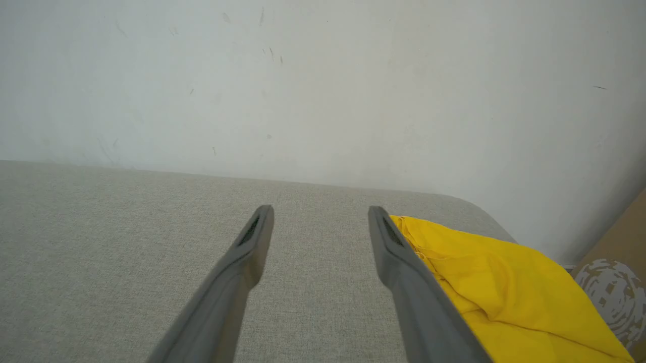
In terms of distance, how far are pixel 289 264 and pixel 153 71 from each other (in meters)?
0.471

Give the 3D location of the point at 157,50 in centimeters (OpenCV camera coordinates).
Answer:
(-30.7, -24.5, 45.9)

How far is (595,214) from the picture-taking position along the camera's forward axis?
0.637 m

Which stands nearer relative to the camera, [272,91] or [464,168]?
[272,91]

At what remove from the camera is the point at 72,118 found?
0.530 m

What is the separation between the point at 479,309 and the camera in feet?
0.792

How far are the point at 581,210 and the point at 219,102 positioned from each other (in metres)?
0.938

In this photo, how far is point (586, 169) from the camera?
0.567m

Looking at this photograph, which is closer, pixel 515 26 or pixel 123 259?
pixel 123 259

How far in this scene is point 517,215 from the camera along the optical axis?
64.2 cm

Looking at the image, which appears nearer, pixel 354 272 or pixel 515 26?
pixel 354 272

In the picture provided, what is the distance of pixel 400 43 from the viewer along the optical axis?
44.7cm

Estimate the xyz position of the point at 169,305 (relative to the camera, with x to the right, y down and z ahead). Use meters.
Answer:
(-0.133, 0.110, 0.215)

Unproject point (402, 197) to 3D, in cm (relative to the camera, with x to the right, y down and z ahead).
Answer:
(15.0, 3.2, 46.0)

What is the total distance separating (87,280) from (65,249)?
61 millimetres

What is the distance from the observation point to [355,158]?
569 mm

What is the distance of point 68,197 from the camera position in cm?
33.6

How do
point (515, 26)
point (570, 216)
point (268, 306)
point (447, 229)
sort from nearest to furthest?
point (268, 306)
point (447, 229)
point (515, 26)
point (570, 216)

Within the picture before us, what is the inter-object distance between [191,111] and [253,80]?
0.151 m

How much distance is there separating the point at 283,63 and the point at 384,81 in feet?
0.643

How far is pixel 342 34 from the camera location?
0.440 meters

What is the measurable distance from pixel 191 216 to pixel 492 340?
35.5 cm

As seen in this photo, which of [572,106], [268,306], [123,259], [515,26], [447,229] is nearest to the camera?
[268,306]
